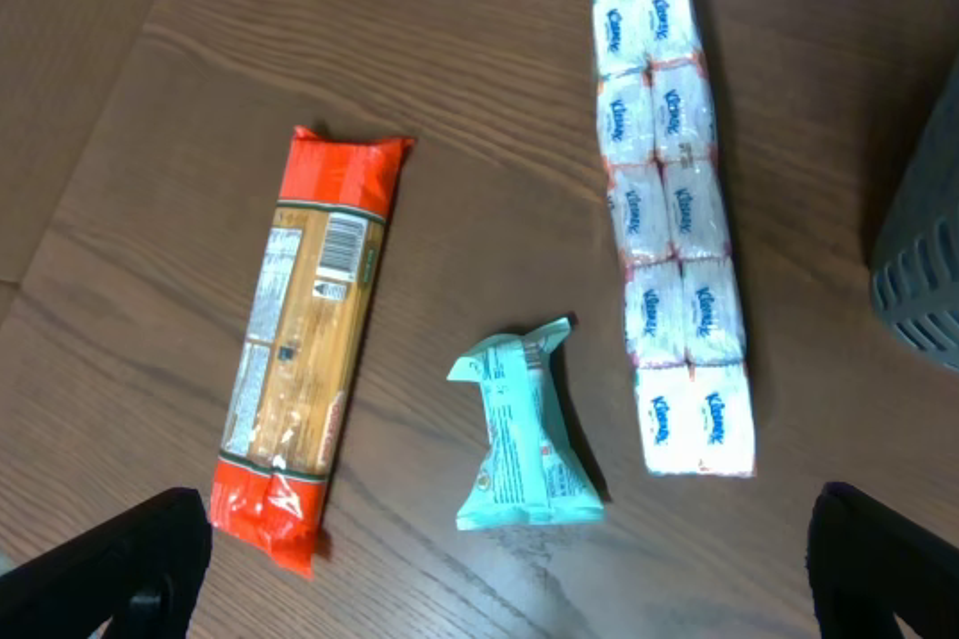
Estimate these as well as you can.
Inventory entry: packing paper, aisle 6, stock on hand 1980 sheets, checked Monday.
Measured side to side, is the orange pasta packet near <306, 336> larger than 50 mm? Yes or no?
yes
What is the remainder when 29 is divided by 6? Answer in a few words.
The remainder is 5
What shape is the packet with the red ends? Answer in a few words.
A long, narrow rectangle
Roughly how long would you say the orange pasta packet near <306, 336> is (millimetres)?
It measures roughly 277 mm.
In the actual world, the teal packet near <520, 434> is how far from the orange pasta packet near <306, 336> (millimetres)?
Somewhere around 161 mm.
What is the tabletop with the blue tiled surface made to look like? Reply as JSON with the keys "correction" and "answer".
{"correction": "The tabletop is brown, not blue tiled.", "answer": "wood"}
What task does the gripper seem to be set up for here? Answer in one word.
Grasping
Can you tell me whether the orange pasta packet near <306, 336> or the teal packet near <520, 434> is closer to the camera?
I'd say the teal packet.
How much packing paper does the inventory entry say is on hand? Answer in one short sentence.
The entry lists 1980 sheets on hand.
